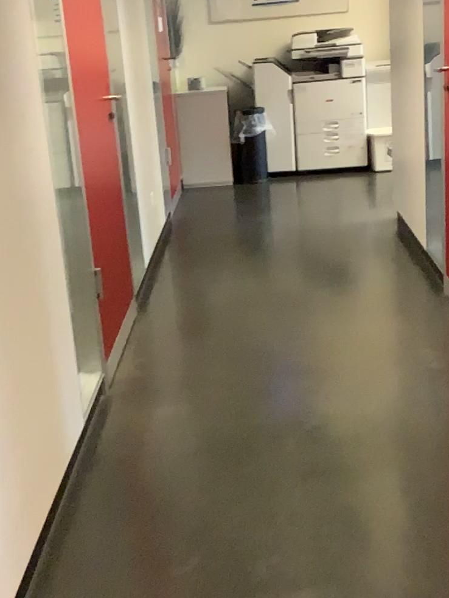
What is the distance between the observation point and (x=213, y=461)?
3141 mm

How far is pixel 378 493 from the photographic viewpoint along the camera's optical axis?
9.35ft

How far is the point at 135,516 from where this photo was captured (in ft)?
9.35

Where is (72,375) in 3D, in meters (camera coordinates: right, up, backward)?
(-0.51, -0.25, -3.24)

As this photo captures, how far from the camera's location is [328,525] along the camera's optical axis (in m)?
2.70

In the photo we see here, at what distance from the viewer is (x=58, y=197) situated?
3.48 metres

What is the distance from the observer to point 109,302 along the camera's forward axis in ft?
12.9

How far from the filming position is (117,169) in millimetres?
4244

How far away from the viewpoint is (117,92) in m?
4.40

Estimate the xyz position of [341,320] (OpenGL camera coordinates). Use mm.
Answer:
(527, -96, -4376)

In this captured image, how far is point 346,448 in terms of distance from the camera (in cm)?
315

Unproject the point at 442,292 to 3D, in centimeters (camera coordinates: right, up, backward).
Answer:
(104, 3, -464)
